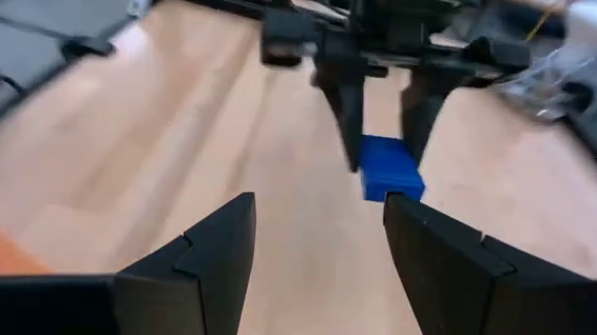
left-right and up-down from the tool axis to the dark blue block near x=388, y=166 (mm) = right 54, down 31
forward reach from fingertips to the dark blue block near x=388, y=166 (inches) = 4.0
